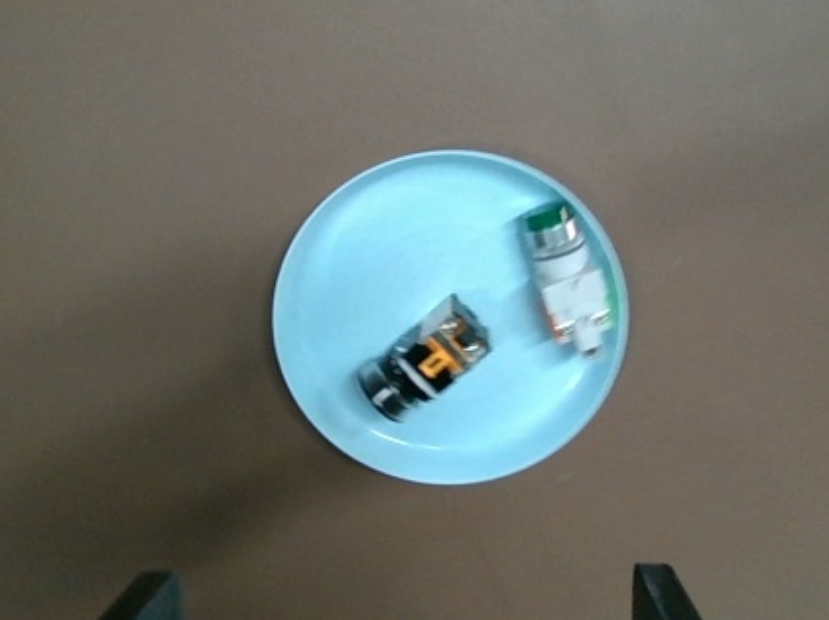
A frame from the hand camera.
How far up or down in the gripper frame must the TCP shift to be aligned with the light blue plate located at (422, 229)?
Up by 7.6 cm.

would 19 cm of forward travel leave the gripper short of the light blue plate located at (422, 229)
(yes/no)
Yes.

